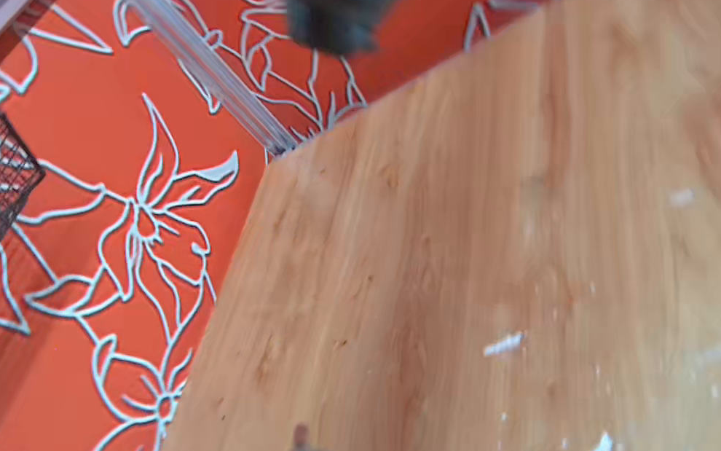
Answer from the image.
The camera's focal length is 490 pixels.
<question>Along the viewing direction, how far away is the surface at (533, 258)?</question>
<answer>roughly 38.6 centimetres</answer>
<question>Looking at this photo, what's the depth of the surface at (34, 341)?</question>
<answer>roughly 49.1 centimetres</answer>
<question>How far is the surface at (478, 179) from me, looking through this camera?</question>
<answer>roughly 47.7 centimetres</answer>
<question>Does the surface at (40, 116) appear closer to the camera than the surface at (408, 326) in this picture? (Y/N)</question>
<answer>N</answer>
<question>Report the depth difference of the surface at (221, 371) with respect to the surface at (680, 240).</question>
<answer>roughly 22.0 centimetres</answer>
<question>How far from the surface at (221, 371) is the surface at (533, 258)?</question>
<answer>roughly 36.0 centimetres</answer>
